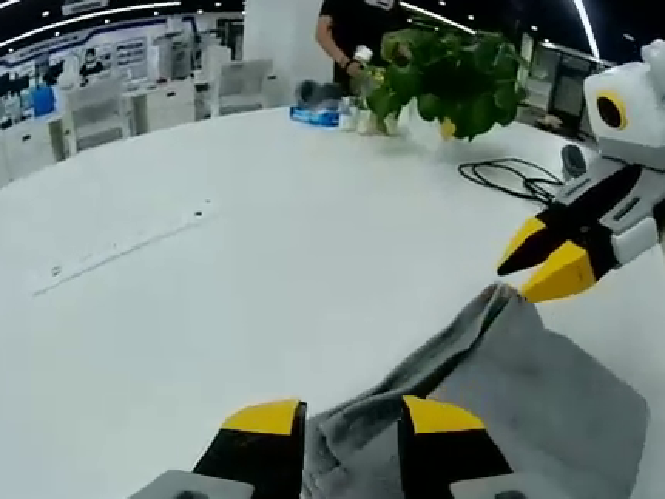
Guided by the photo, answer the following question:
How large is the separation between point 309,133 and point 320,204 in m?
0.388

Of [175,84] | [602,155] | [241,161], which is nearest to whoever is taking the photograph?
[602,155]

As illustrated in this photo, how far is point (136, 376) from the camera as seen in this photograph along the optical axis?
198mm

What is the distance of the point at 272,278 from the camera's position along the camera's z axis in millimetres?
301

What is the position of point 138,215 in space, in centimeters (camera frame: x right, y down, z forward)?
(-27.0, -4.6, 39.4)

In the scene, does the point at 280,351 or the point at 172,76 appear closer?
the point at 280,351

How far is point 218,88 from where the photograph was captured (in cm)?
230.9

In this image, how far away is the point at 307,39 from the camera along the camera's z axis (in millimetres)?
2620

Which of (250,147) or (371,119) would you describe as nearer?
(250,147)

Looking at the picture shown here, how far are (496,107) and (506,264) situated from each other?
0.473 metres

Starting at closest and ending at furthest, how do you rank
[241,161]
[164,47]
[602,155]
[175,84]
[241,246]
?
[602,155]
[241,246]
[241,161]
[175,84]
[164,47]

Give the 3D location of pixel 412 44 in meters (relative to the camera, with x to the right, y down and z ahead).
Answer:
(0.162, -0.444, 0.590)

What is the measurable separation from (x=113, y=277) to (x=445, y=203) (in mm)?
446

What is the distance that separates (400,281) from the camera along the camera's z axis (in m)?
0.307

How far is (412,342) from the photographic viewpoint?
243 mm

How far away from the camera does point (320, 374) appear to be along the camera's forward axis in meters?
0.217

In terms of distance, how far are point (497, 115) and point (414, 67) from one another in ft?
0.630

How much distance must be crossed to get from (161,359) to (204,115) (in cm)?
268.4

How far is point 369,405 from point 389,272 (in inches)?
7.04

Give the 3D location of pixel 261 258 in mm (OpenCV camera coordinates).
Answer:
(-72, 9, 326)

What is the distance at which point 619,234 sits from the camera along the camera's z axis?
0.132 m

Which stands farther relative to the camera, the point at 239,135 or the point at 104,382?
the point at 239,135

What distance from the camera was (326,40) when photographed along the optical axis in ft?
4.449
